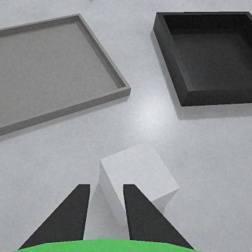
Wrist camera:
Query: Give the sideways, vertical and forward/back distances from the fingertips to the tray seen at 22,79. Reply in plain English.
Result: The fingertips need to go 99 millimetres left, 66 millimetres up and 154 millimetres forward.
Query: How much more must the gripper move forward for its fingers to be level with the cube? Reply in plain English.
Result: 35 millimetres more.
